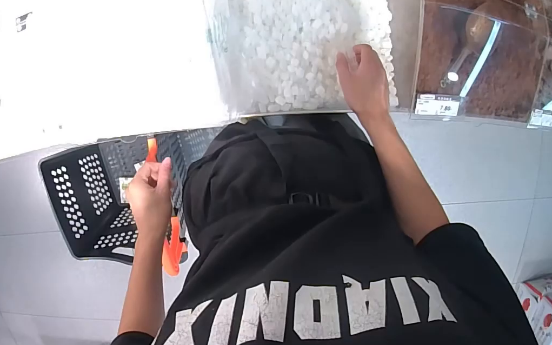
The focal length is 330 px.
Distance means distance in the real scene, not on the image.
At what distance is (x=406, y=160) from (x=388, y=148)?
0.109 ft

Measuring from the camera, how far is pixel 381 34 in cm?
58.8

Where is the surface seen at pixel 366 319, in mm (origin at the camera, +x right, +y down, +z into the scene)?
(73, 105, 228)

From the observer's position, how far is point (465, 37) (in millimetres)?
539

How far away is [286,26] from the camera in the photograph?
567 mm

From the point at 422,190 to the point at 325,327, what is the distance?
0.297 metres

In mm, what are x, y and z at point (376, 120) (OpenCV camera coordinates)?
(163, -84, 511)

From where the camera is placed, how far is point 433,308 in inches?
9.28

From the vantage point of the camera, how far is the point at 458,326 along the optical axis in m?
0.221

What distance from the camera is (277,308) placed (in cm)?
23.1

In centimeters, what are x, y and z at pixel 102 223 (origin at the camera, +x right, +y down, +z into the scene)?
(-66.4, 18.7, 114.3)

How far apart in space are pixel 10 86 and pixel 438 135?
169.6 centimetres

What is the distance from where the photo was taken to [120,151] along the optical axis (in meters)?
1.336

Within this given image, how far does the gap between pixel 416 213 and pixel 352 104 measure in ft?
0.664

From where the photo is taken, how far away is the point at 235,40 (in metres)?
0.530

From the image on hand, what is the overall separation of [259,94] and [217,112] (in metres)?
0.086

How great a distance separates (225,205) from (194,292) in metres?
0.161

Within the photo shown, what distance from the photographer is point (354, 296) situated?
0.256 m
